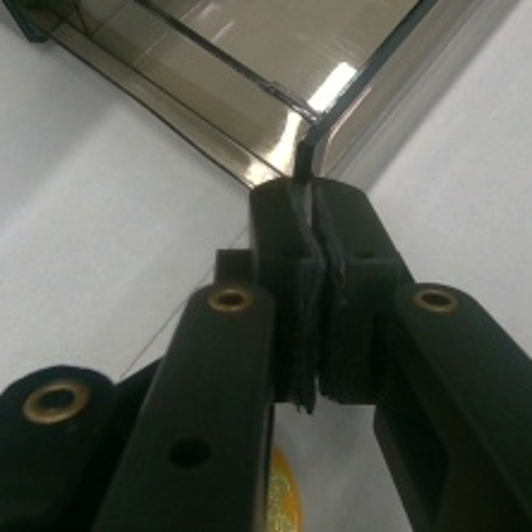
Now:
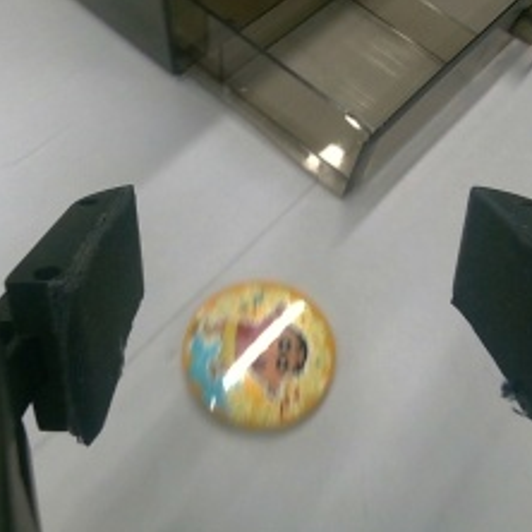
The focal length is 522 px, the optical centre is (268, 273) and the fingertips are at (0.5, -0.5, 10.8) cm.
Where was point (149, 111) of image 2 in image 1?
[3, 107]
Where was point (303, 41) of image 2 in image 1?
out of view
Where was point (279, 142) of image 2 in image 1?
[197, 139]
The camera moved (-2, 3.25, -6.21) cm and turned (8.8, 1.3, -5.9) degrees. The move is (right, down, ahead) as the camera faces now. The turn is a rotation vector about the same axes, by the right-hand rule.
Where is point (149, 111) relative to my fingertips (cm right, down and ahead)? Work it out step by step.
Match in image 1: (3, 107)
Lens distortion: small
With the camera's turn undone = (3, 107) rotated by (-8.8, -1.3, 5.9) degrees = (13, 165)
Parallax in x = 13 - 149 = -136 px
Pixels from centre = 13 - 268 = -255 px
Depth = (focal length * move right - pixels from centre * move ahead) / parallax = (522 * (-2) - (-255) * (-6.21)) / (-136) = (-1044 - 1583.55) / (-136) = -2627.55 / (-136) = 19.3 cm
Right of the camera = (x - centre x) * depth / focal length = (149 - 268) * 19.3 / 522 = -4.4 cm
Down from the camera = (y - centre y) * depth / focal length = (111 - 273) * 19.3 / 522 = -6.0 cm
From the fingertips = (right, down, depth) - fingertips = (-4.4, -6.0, 19.3) - (0.5, -0.5, 10.8) = (-4.9, -5.5, 8.5) cm
If I closed now, would that point be between the fingertips? no
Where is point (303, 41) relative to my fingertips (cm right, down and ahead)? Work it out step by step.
Match in image 1: out of view, so can't triangulate
Depth by eye: about 21.0 cm
Right of the camera = (x - centre x) * depth / focal length = (303 - 268) * 21.0 / 522 = 1.4 cm
Down from the camera = (y - centre y) * depth / focal length = (41 - 273) * 21.0 / 522 = -9.3 cm
From the fingertips = (right, down, depth) - fingertips = (1.4, -9.3, 21.0) - (0.5, -0.5, 10.8) = (0.9, -8.8, 10.2) cm
If I closed now, would that point be between the fingertips? no
